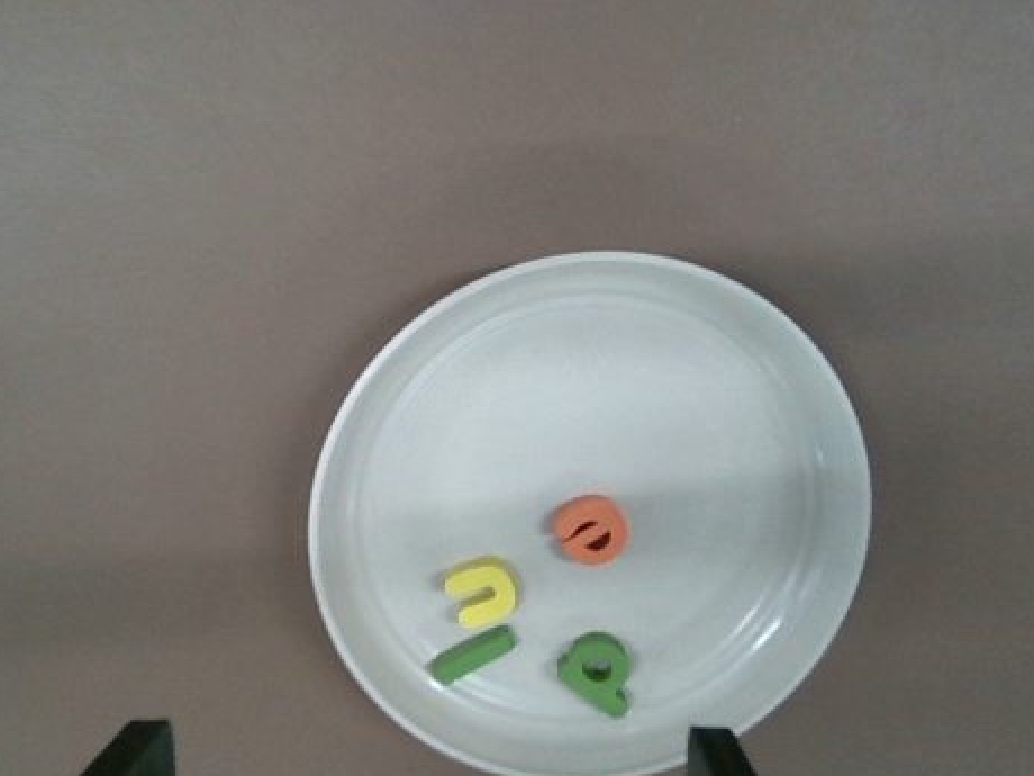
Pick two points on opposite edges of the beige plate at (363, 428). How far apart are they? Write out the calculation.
Real span ≈ 19.7 cm
Edges: (309, 518), (871, 518)
Span in the image = 871 - 309 = 562 px
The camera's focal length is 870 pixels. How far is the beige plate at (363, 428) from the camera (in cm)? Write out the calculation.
Distance = focal length * real span / span in the image = 870 * 19.7 / 562 = 30.5 cm
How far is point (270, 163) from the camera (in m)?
0.292
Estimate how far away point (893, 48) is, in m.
0.294
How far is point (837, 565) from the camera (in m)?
0.317
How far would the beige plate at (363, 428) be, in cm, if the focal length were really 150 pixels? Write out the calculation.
Distance = focal length * real span / span in the image = 150 * 19.7 / 562 = 5.3 cm
